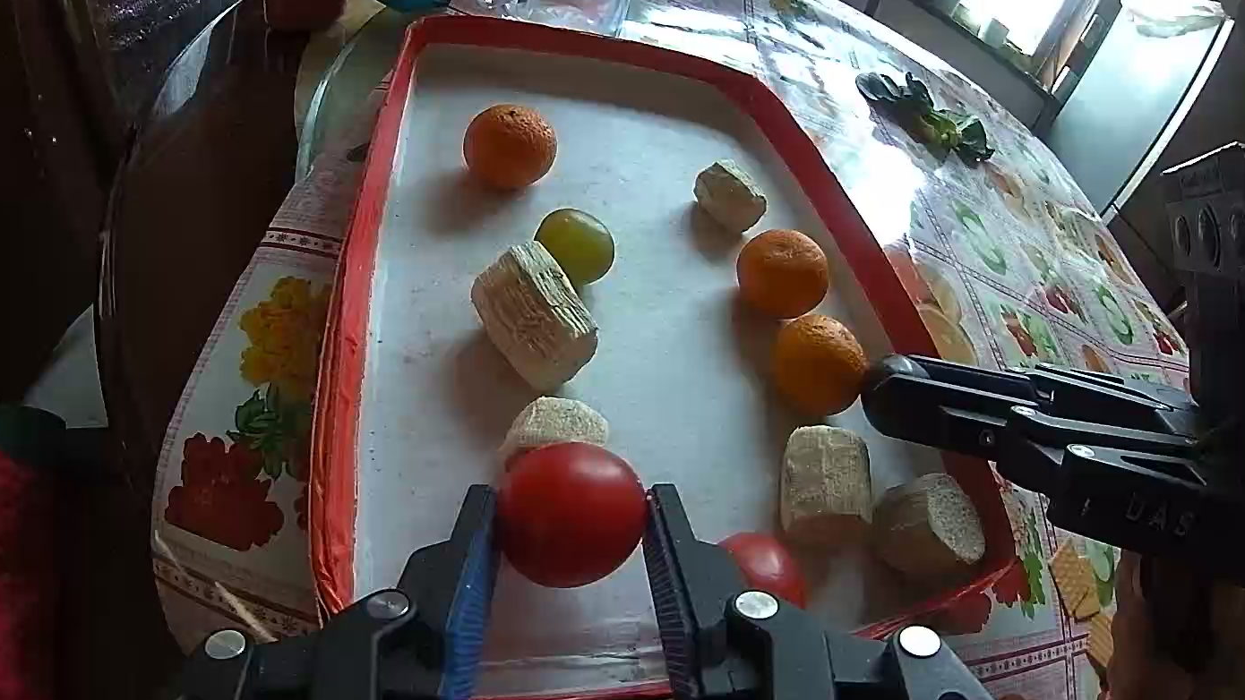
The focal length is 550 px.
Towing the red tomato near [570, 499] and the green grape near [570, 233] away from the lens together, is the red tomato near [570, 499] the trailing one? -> yes
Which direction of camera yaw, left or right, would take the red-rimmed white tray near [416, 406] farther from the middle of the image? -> right
